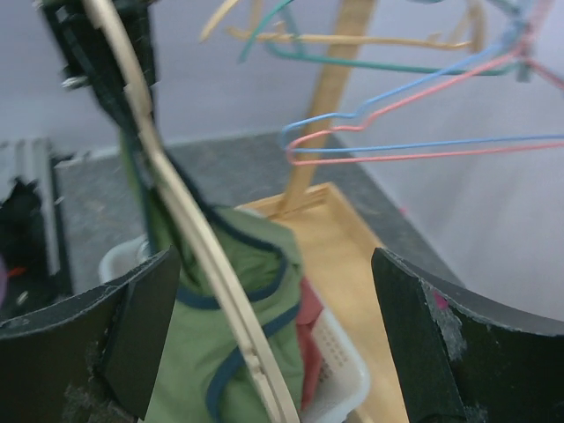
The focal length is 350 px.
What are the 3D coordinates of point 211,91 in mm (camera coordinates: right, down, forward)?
(-172, -301, 852)

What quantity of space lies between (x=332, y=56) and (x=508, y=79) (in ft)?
1.094

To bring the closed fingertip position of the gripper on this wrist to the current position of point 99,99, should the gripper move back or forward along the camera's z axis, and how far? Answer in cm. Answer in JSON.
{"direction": "forward", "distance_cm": 13.6}

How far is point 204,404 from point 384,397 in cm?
30.9

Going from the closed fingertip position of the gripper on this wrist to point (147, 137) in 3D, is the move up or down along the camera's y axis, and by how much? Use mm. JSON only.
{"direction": "up", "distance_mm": 78}

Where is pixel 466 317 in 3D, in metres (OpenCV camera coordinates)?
(0.043, 0.024, 0.078)

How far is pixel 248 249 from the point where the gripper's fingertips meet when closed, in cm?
28.8

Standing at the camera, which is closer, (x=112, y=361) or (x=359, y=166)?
(x=112, y=361)

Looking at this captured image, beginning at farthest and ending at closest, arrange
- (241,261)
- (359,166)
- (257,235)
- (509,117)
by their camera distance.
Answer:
1. (359,166)
2. (509,117)
3. (257,235)
4. (241,261)

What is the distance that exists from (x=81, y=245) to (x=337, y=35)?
1.788ft

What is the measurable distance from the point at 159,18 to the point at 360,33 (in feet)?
1.413

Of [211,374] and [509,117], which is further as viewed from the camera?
[509,117]

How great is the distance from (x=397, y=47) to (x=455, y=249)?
0.471 meters

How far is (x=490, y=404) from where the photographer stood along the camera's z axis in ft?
0.229

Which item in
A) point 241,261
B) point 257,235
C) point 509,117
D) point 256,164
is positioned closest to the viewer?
point 241,261

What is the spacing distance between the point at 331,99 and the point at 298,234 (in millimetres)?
290

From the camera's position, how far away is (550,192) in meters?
0.562

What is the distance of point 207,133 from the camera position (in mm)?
927

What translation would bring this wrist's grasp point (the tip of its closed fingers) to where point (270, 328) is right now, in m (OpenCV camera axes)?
(-0.010, 0.110, 0.239)

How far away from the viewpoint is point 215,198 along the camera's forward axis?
0.748 metres

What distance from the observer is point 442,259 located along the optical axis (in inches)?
30.00

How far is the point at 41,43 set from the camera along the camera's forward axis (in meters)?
0.623

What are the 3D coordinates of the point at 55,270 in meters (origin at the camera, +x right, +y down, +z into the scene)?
(-0.378, 0.097, 0.571)

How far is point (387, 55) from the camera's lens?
80.1 centimetres

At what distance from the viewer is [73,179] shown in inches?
27.77

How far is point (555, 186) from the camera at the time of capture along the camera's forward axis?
554 mm

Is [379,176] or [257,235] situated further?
[379,176]
